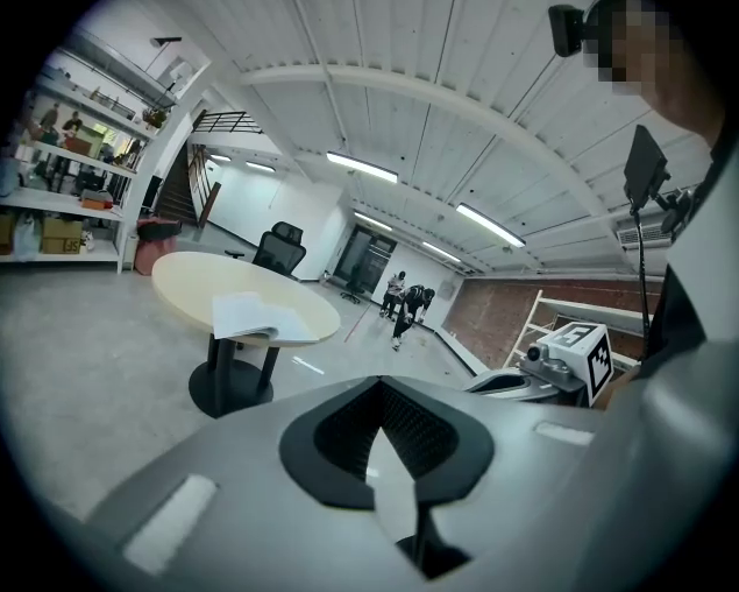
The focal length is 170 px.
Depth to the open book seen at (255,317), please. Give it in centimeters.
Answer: 49.1 cm
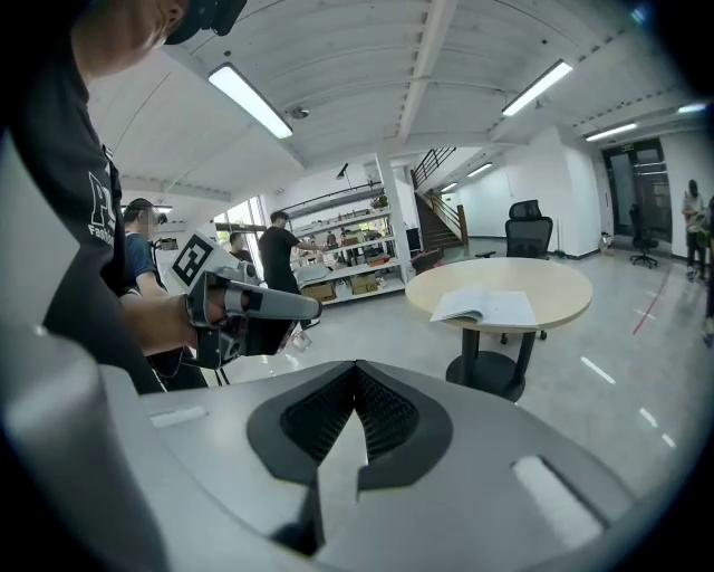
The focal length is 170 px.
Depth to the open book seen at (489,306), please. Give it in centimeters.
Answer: 51.2 cm
